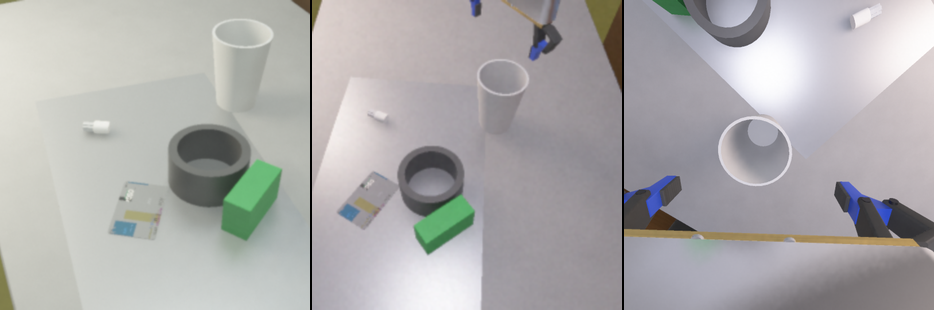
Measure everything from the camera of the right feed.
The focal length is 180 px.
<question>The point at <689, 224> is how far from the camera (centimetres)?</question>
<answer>Approx. 35.8 centimetres</answer>
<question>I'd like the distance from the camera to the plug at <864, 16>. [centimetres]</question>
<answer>Approx. 22.7 centimetres</answer>
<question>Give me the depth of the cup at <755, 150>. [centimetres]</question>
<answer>Approx. 27.5 centimetres</answer>
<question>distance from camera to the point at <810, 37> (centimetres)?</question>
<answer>Approx. 24.6 centimetres</answer>
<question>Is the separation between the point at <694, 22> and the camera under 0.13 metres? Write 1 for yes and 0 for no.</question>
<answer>0</answer>
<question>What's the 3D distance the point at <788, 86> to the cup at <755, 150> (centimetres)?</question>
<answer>Approx. 11.1 centimetres</answer>
